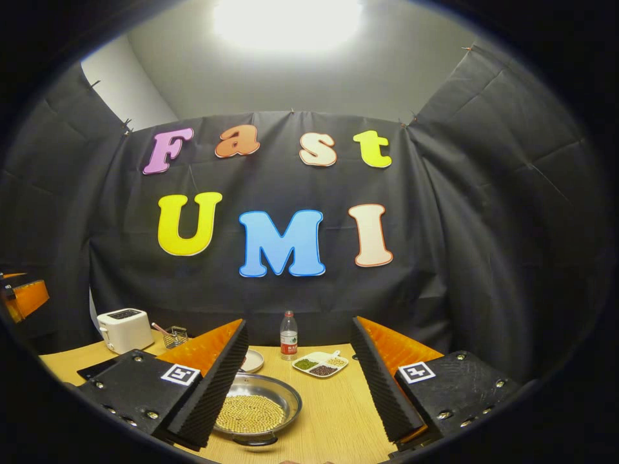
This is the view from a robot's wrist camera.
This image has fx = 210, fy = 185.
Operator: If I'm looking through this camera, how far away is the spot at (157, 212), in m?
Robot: Around 0.802 metres.
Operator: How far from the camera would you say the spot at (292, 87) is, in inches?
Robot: Depth: 71.0 inches.
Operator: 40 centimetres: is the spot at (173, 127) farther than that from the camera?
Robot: Yes
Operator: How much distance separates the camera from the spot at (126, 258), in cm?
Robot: 70.7 centimetres, roughly.
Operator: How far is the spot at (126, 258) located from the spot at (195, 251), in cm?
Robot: About 41.4 centimetres apart.
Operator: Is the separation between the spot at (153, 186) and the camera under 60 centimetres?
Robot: No
